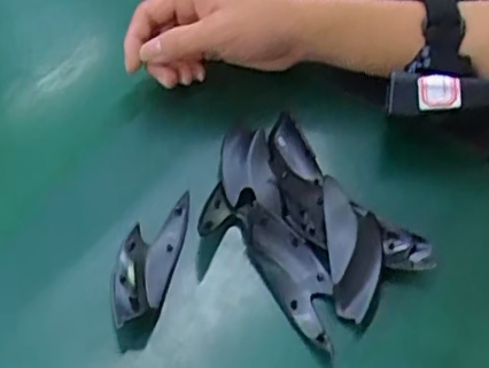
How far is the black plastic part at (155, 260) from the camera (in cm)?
40.6
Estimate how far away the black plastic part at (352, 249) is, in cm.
41.2
